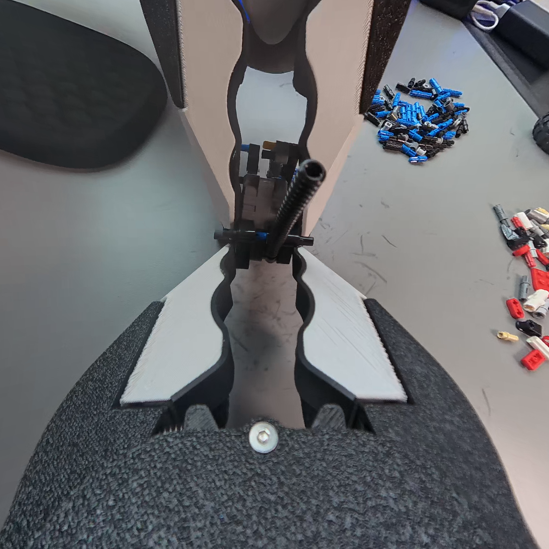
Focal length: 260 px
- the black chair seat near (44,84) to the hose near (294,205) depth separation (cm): 9
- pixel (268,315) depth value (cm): 17
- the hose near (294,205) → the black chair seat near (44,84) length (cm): 22
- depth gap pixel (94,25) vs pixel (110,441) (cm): 18
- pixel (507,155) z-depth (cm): 28
